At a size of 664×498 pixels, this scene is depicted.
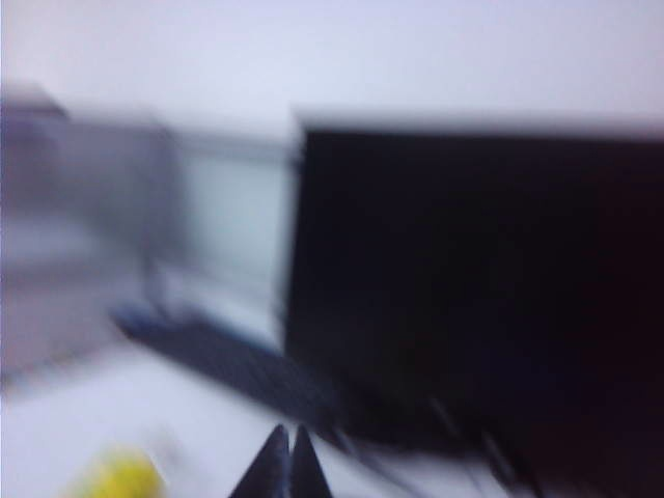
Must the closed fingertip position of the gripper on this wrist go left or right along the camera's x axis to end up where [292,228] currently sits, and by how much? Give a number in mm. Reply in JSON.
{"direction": "left", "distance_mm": 50}

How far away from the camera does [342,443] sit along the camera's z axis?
22.03 inches

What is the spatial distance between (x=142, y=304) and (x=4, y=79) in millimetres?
821

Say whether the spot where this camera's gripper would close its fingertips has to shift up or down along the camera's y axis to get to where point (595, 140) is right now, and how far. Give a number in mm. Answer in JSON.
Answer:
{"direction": "up", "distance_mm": 123}

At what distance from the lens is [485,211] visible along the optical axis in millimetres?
440

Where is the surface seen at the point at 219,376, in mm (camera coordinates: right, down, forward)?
(-164, 178, 654)

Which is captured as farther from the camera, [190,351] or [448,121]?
[190,351]

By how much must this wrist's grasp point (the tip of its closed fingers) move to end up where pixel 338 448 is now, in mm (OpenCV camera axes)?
(10, 197, 456)

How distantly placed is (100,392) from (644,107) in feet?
2.380

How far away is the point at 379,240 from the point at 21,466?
17.52 inches

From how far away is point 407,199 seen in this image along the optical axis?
0.492 meters

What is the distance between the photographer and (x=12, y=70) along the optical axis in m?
1.268

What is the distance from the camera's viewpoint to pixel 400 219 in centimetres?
49.9

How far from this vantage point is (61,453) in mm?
514

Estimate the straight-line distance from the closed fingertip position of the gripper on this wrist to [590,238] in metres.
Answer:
0.366

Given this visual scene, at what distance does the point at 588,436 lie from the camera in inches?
16.20

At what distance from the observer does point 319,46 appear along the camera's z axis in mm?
689

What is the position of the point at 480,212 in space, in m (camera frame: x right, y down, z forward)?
(0.134, -0.033, 0.443)

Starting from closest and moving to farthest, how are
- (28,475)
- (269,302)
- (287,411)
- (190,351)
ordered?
(28,475) → (287,411) → (190,351) → (269,302)

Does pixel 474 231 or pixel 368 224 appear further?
pixel 368 224

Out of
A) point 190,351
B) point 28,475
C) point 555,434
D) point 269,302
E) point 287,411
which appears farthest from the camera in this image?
point 269,302

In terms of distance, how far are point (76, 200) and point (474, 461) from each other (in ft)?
2.570

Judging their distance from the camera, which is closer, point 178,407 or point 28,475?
point 28,475

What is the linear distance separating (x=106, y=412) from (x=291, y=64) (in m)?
0.547

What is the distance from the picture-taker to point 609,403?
0.397 metres

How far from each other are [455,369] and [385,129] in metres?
0.261

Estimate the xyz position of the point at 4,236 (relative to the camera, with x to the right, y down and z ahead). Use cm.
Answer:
(-54.2, -1.9, 76.9)
